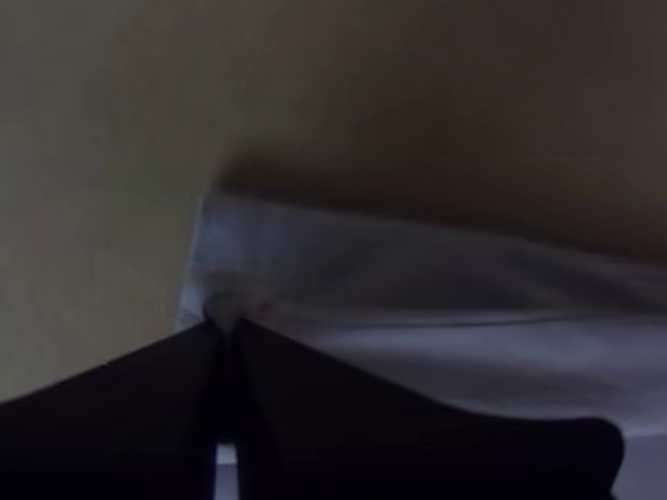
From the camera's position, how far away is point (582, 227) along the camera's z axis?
0.768ft

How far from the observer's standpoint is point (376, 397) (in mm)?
66

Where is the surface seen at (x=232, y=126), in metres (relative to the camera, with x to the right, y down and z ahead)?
(-0.036, -0.045, 0.200)

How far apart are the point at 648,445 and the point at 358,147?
184mm

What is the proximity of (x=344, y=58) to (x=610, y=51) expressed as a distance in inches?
6.03

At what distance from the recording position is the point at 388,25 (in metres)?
0.224

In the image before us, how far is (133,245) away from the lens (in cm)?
18.5

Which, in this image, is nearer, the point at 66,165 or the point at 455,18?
the point at 66,165

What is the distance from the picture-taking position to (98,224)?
0.183 m

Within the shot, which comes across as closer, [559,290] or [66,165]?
[66,165]

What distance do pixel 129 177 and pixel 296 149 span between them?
0.061 m

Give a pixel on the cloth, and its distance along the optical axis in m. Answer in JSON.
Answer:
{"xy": [393, 262], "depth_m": 0.201}

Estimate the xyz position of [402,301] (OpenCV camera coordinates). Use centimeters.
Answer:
(2.4, 1.8, 19.7)

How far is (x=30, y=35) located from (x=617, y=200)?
265 mm

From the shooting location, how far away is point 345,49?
0.217m

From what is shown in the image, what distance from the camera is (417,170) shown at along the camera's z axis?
0.709 feet

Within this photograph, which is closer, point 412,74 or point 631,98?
point 412,74

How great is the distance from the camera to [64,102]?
0.605 feet
